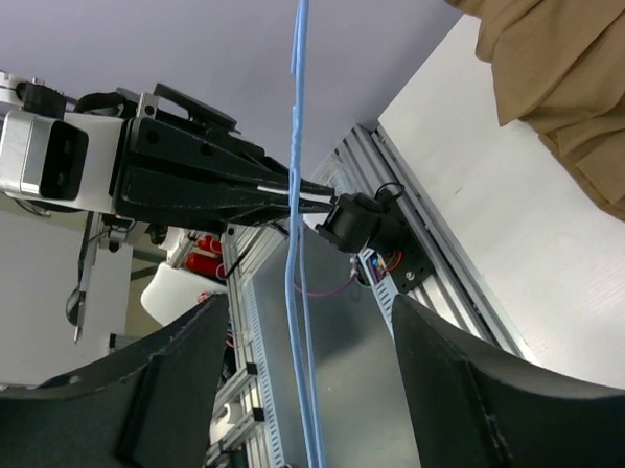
Operator: camera to the point at (181, 284) distance pls
Answer in centimeters. Leave out the unit.
Robot: 168.7
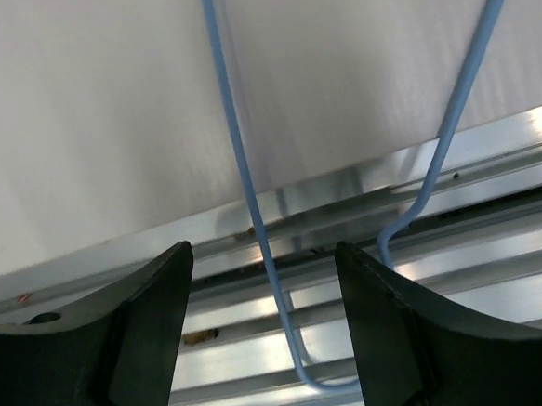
Operator: camera to the point at (198, 20) distance pls
Answer in centimeters. Leave out the unit.
Robot: 13.6
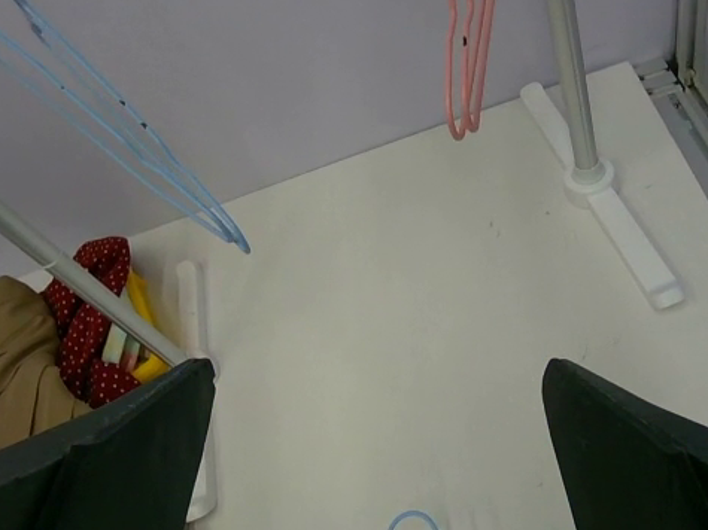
Operator: camera to the point at (261, 407) distance pls
Answer in centimeters. Leave out the unit.
Robot: 67.4
